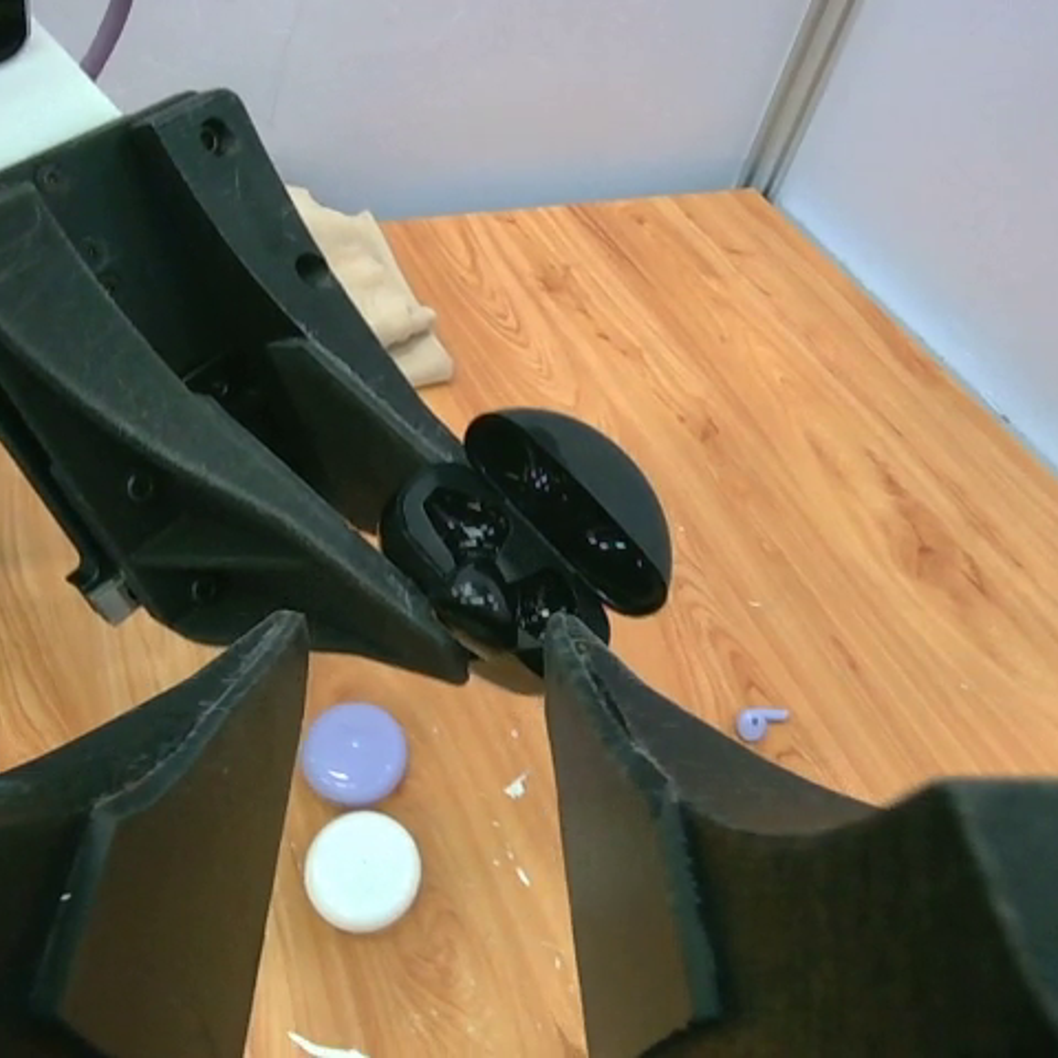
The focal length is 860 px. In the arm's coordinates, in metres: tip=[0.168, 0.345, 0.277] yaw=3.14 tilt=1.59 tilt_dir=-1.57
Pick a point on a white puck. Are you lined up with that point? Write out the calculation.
White puck: pixel (362, 860)
Spot straight below the gripper: (340, 995)
Offset right in the picture ≈ 0.004 m
Offset up in the picture ≈ 0.049 m
Picture right, in the arm's axes = (cos(yaw), sin(yaw)) = (cos(3.14), sin(3.14)) = (-1.000, 0.002)
Picture up, in the arm's axes = (-sin(yaw), cos(yaw)) = (-0.002, -1.000)
Move = offset right × picture right + offset up × picture up = 0.004 × (-1.000, 0.002) + 0.049 × (-0.002, -1.000) = (-0.004, -0.049) m
New position = tip + move = (0.168, 0.345) + (-0.004, -0.049) = (0.164, 0.296) m
Length of the move = √((-0.004)² + (-0.049)²) = 0.049 m
Lined up (within 0.02 m)? 0.049 ≥ 0.02, so no
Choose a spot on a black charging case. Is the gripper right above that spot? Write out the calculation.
Black charging case: pixel (519, 534)
Spot straight below the gripper: (340, 995)
Offset right in the picture ≈ 0.016 m
Offset up in the picture ≈ 0.018 m
Picture right, in the arm's axes = (cos(yaw), sin(yaw)) = (cos(3.14), sin(3.14)) = (-1.000, 0.002)
Picture up, in the arm's axes = (-sin(yaw), cos(yaw)) = (-0.002, -1.000)
Move = offset right × picture right + offset up × picture up = 0.016 × (-1.000, 0.002) + 0.018 × (-0.002, -1.000) = (-0.016, -0.018) m
New position = tip + move = (0.168, 0.345) + (-0.016, -0.018) = (0.152, 0.327) m
Length of the move = √((-0.016)² + (-0.018)²) = 0.024 m
Lined up (within 0.02 m)? 0.024 ≥ 0.02, so no
